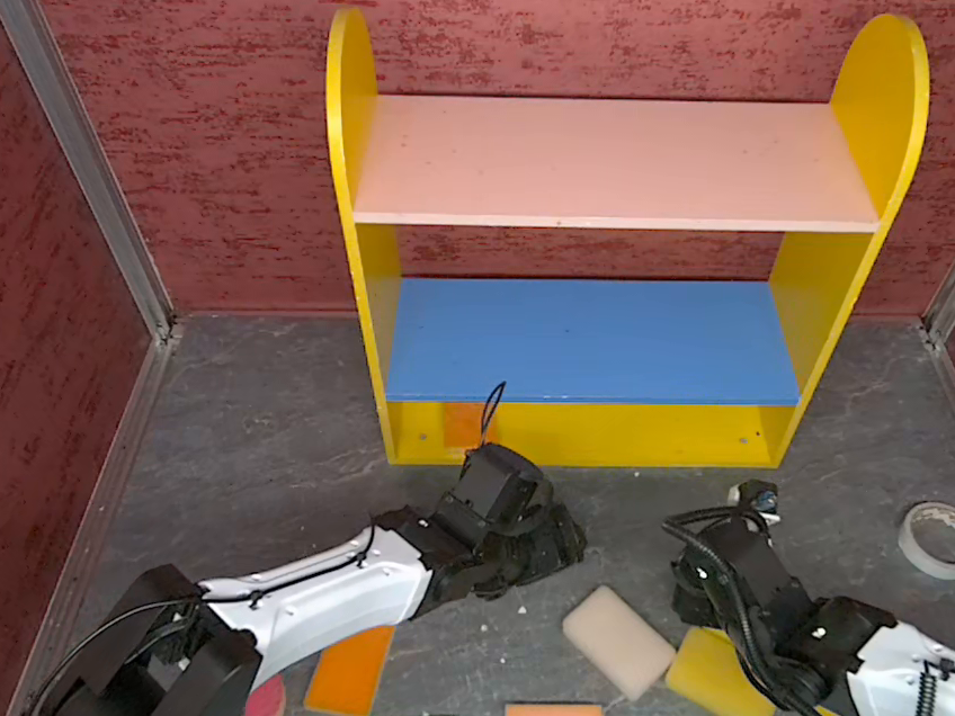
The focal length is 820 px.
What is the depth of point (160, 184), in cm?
109.5
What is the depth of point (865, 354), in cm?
120.5
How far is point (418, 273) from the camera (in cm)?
120.2
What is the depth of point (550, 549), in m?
0.79
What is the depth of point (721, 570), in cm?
64.3
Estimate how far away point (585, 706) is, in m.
0.86
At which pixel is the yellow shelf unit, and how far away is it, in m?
(605, 375), 0.928 m
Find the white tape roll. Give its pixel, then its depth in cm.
(937, 540), 100.1 cm
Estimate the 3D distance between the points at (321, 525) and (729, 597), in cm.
54.7
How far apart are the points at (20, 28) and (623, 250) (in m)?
0.78
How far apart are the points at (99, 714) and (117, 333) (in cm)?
81.6
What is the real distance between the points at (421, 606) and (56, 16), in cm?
79.6
